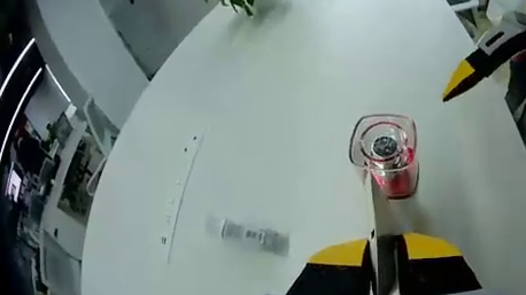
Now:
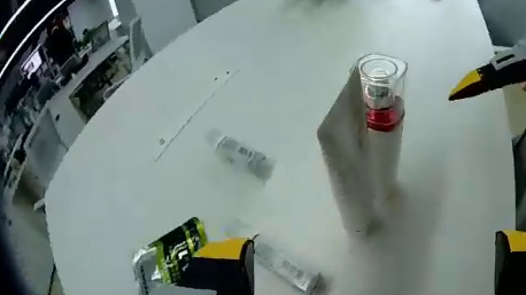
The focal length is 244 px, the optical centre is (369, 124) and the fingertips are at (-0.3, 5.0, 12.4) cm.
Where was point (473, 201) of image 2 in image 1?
[501, 203]
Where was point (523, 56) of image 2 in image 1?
[513, 32]
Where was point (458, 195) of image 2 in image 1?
[484, 201]
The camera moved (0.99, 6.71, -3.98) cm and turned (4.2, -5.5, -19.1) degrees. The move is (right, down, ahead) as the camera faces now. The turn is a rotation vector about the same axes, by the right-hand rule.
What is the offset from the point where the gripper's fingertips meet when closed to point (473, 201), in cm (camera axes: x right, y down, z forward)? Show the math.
Match in image 1: (501, 203)
Lens distortion: too large to triangulate
Estimated depth ≈ 27.4 cm
Right of the camera ≈ 13.0 cm
Down from the camera ≈ 9.6 cm
Offset = (right, down, depth) - fingertips = (13.0, 9.6, 27.4) - (-0.3, 5.0, 12.4) = (13.3, 4.6, 15.0) cm
If I closed now, would that point be between the fingertips? no
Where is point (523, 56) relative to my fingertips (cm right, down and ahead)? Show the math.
Match in image 1: (513, 32)
Lens distortion: too large to triangulate
Estimated depth ≈ 25.0 cm
Right of the camera ≈ 19.0 cm
Down from the camera ≈ -8.5 cm
Offset = (right, down, depth) - fingertips = (19.0, -8.5, 25.0) - (-0.3, 5.0, 12.4) = (19.3, -13.5, 12.6) cm
If I closed now, would that point be between the fingertips? no
